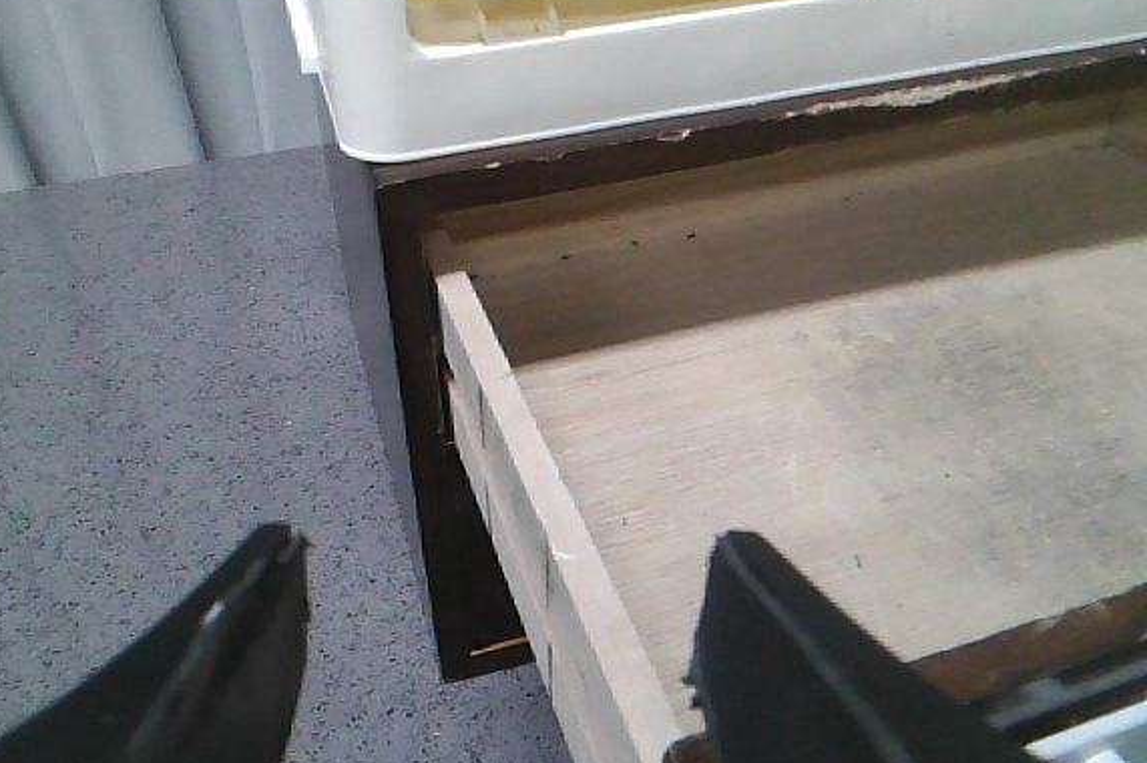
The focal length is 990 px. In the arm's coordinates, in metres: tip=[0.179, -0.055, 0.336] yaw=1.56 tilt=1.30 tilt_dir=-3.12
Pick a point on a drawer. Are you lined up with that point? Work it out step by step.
Drawer: at (806, 456)
Where the gripper would land if lowered vertically: below the picture
Offset right in the picture ≈ 0.083 m
Offset up in the picture ≈ 0.136 m
Picture right, in the arm's axes = (cos(yaw), sin(yaw)) = (cos(1.56), sin(1.56)) = (0.011, 1.000)
Picture up, in the arm's axes = (-sin(yaw), cos(yaw)) = (-1.000, 0.011)
Move = offset right × picture right + offset up × picture up = 0.083 × (0.011, 1.000) + 0.136 × (-1.000, 0.011) = (-0.135, 0.084) m
New position = tip + move = (0.179, -0.055) + (-0.135, 0.084) = (0.044, 0.029) m
Length of the move = √((-0.135)² + 0.084²) = 0.159 m
Lined up (within 0.02 m)? 0.159 ≥ 0.02, so no
